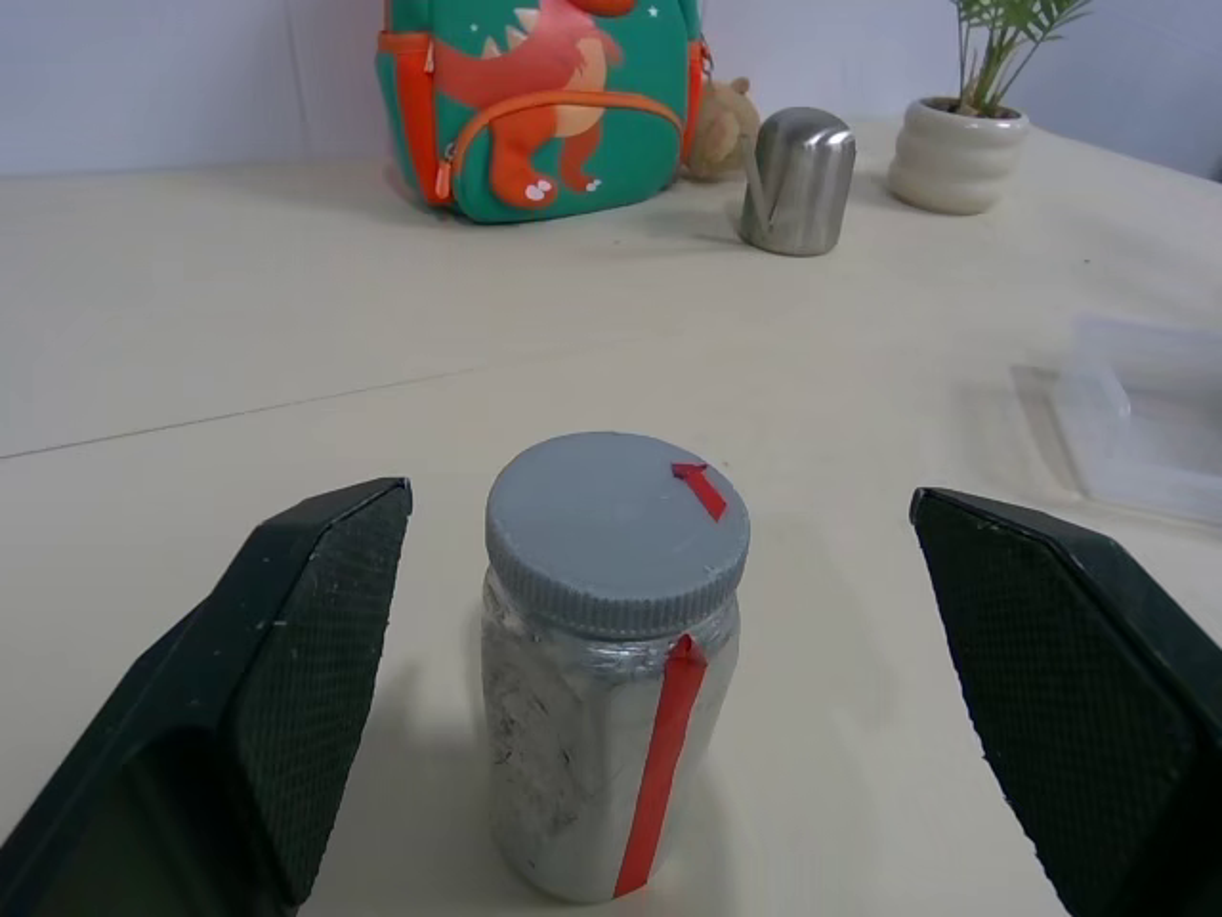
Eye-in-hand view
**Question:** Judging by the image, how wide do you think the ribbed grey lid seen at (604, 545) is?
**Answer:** 4.3 centimetres

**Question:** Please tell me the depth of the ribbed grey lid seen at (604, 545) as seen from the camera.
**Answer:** 12.0 centimetres

